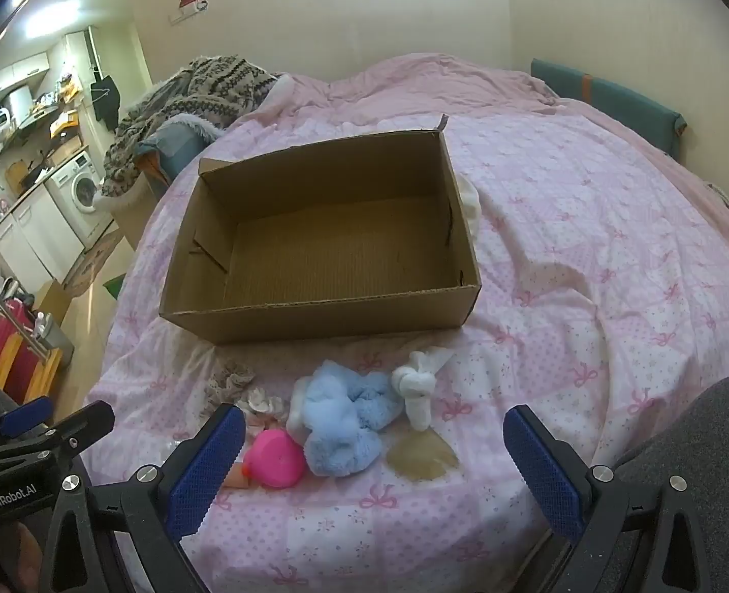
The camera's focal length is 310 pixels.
the spot at (390, 216) z distance from camera (centimetres):
37
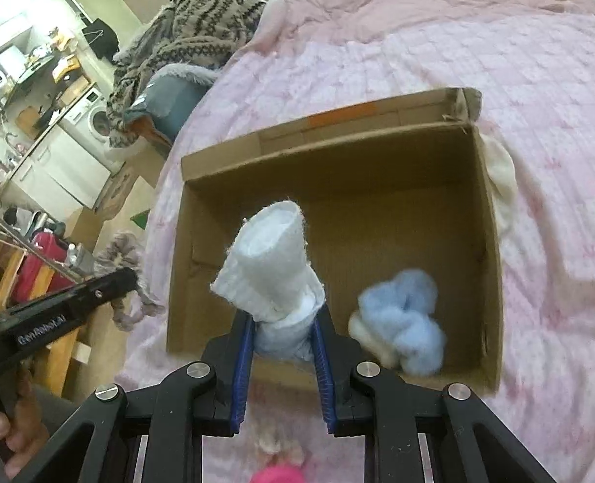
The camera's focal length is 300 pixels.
the spot at (46, 182) z distance from camera (centimetres):
181
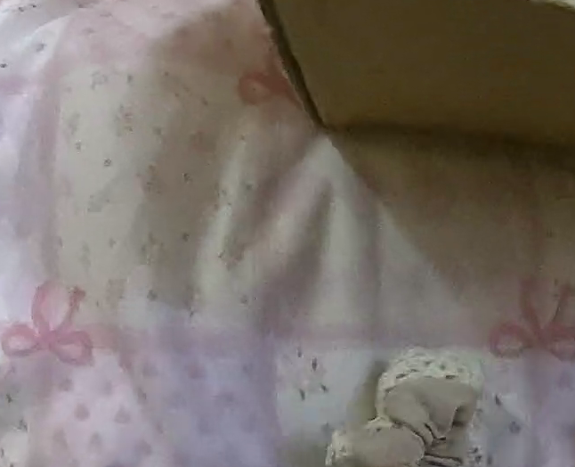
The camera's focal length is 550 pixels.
the spot at (204, 276) z distance from camera (centimetres):
12
